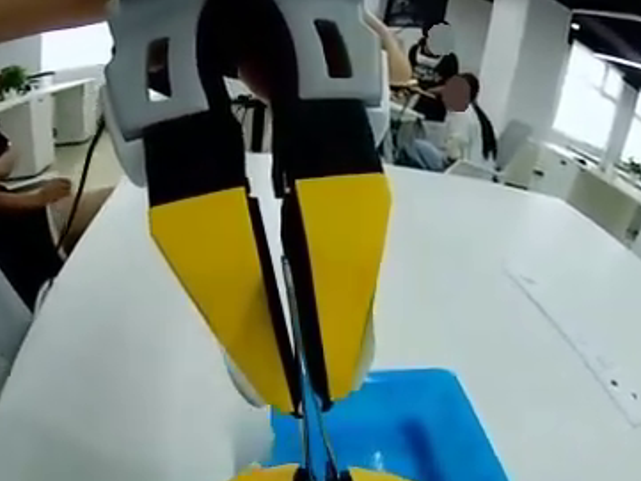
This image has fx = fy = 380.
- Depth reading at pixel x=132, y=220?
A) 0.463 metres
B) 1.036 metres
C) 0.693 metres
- A
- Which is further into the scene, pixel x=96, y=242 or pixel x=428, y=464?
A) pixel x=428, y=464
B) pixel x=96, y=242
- B
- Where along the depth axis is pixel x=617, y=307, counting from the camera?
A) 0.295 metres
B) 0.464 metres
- B
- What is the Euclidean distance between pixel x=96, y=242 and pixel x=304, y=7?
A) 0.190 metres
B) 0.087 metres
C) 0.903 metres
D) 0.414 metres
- D
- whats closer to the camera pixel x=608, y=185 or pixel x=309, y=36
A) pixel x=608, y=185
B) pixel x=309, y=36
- B
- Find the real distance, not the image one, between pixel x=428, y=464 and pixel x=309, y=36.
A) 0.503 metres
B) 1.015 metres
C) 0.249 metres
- C
